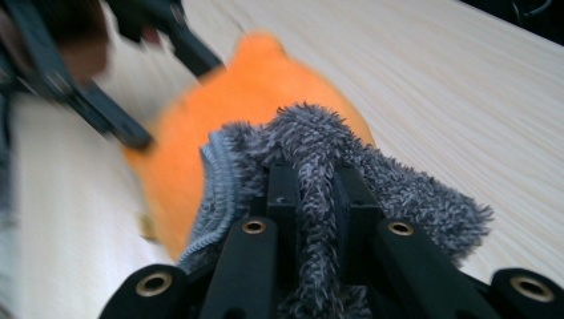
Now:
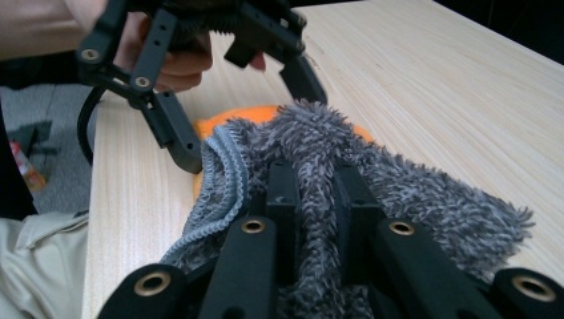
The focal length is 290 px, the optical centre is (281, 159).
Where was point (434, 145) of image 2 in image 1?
[354, 96]
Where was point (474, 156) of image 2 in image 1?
[389, 101]
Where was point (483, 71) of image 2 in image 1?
[403, 25]
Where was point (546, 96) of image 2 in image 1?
[455, 42]
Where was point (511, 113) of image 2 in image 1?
[425, 60]
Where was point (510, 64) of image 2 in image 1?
[427, 16]
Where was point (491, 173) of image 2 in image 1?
[404, 113]
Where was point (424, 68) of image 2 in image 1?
[349, 28]
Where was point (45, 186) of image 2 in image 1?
out of view
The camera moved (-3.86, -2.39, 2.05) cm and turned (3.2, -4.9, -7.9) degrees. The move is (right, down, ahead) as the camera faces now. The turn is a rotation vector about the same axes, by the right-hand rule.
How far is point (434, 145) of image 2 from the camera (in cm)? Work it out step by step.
In image 1: (354, 96)
Lens distortion: small
Without the rotation = (354, 96) rotated by (-3.2, 4.9, 7.9) degrees = (387, 124)
Parallax in x = 387 - 434 = -47 px
Pixels from centre = 387 - 281 = 106 px
Depth = (focal length * move right - pixels from centre * move ahead) / parallax = (290 * (-3.86) - 106 * 2.05) / (-47) = (-1119.4 - 217.3) / (-47) = -1336.7 / (-47) = 28.4 cm
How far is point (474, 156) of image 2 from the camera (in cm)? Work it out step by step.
In image 1: (389, 101)
Lens distortion: small
Without the rotation = (389, 101) rotated by (-3.2, 4.9, 7.9) degrees = (423, 133)
Parallax in x = 423 - 474 = -51 px
Pixels from centre = 423 - 281 = 142 px
Depth = (focal length * move right - pixels from centre * move ahead) / parallax = (290 * (-3.86) - 142 * 2.05) / (-51) = (-1119.4 - 291.1) / (-51) = -1410.5 / (-51) = 27.7 cm
